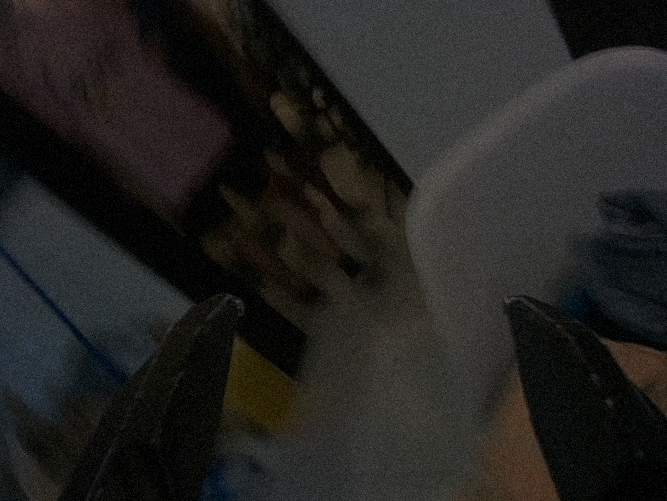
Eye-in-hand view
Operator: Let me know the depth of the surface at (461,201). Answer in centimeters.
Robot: Approx. 39.9 cm
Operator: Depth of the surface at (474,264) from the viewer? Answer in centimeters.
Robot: Approx. 39.7 cm
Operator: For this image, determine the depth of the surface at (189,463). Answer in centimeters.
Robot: Approx. 7.9 cm
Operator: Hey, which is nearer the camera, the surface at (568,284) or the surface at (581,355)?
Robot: The surface at (581,355)
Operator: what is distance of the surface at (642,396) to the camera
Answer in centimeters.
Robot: Approx. 7.4 cm
